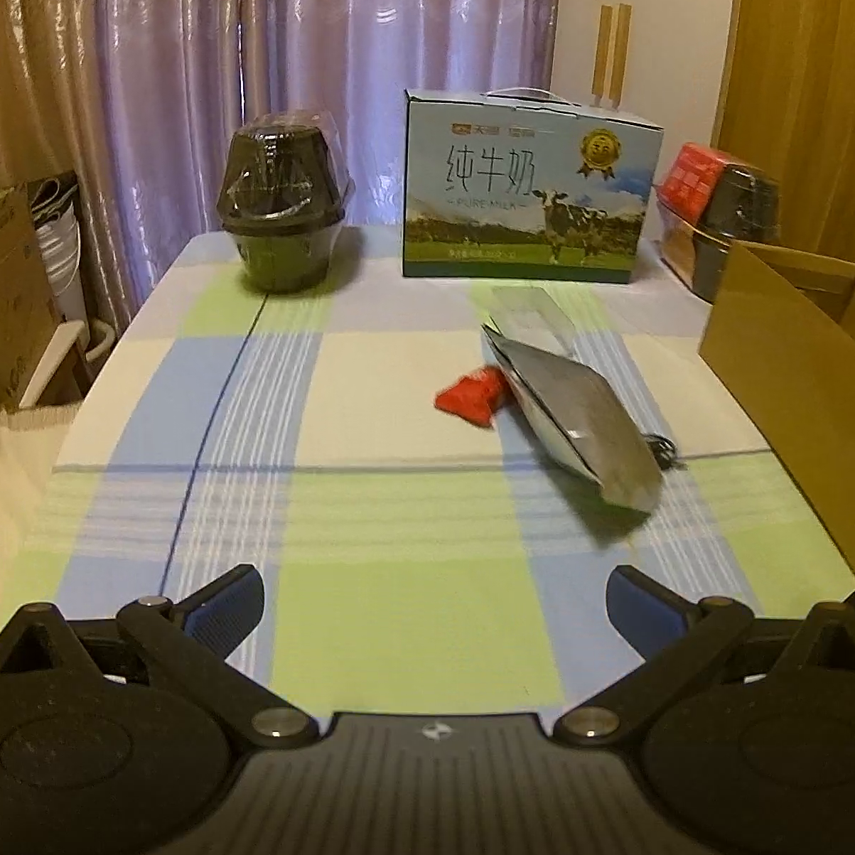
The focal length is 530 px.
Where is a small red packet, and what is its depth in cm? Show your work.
Location: (470, 395)
Edge pixels: (455, 382), (502, 406)
Size in the image = sqrt((502 - 455)^2 + (406 - 382)^2) = 53 px
True size ≈ 3.9 cm
Depth = focal length * true size / size in the image = 530 * 3.9 / 53 = 39.0 cm
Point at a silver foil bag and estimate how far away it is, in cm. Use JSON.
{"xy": [578, 416], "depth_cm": 32.6}
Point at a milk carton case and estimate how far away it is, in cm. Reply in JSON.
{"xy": [529, 203], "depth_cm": 51.4}
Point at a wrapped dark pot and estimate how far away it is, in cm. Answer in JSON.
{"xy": [283, 203], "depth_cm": 44.2}
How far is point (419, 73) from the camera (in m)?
1.148
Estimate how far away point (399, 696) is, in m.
0.241
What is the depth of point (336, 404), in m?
0.402
